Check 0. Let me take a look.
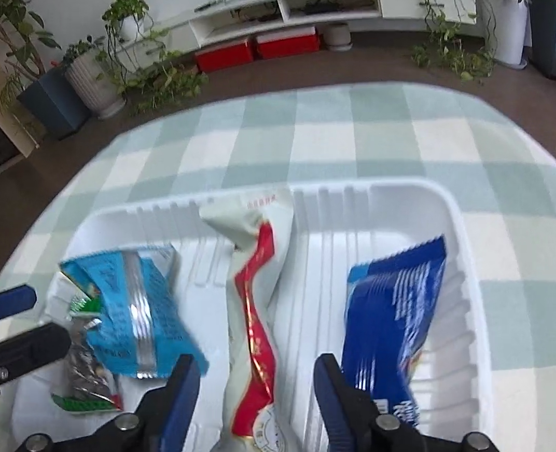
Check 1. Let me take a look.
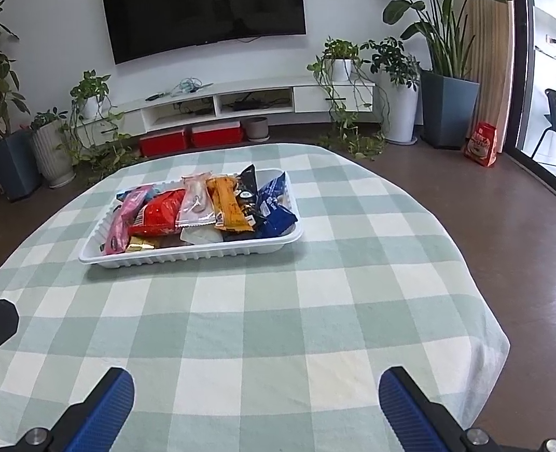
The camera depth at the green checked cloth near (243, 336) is 26.5 centimeters.
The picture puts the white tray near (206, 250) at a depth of 34.7 centimeters.
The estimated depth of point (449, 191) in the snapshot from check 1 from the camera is 153.9 centimeters.
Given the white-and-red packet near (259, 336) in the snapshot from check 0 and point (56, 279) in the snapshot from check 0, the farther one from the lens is point (56, 279) in the snapshot from check 0.
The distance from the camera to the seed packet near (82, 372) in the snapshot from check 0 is 14.9 centimeters.
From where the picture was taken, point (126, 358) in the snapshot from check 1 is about 24.4 centimeters away.
